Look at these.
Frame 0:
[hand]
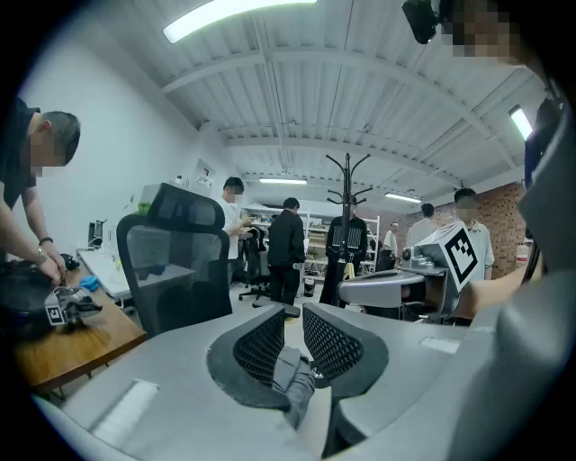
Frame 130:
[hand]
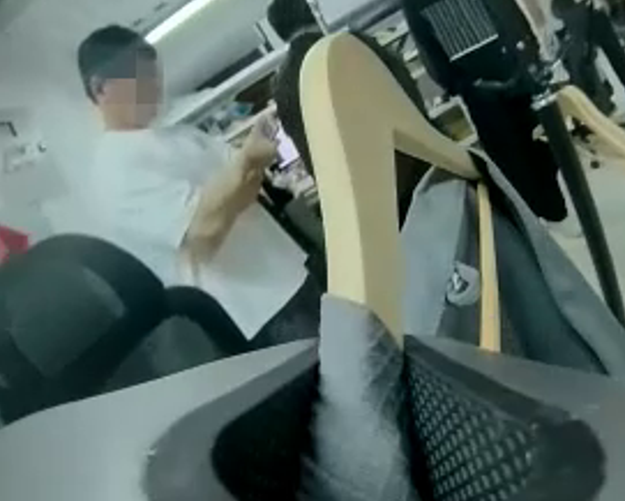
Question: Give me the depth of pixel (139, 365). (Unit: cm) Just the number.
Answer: 40

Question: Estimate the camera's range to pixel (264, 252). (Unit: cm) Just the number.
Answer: 88

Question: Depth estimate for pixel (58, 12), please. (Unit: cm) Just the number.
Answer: 186

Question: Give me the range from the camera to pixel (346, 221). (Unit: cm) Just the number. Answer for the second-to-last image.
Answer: 82

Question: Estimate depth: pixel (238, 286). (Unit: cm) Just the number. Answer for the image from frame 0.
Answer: 235

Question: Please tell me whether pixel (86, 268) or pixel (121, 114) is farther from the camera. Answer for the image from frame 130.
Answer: pixel (121, 114)

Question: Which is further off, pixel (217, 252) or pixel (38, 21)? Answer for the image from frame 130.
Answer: pixel (38, 21)

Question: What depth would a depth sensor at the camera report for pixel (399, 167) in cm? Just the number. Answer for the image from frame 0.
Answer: 223

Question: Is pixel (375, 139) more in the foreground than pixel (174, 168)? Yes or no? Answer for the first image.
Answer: No.

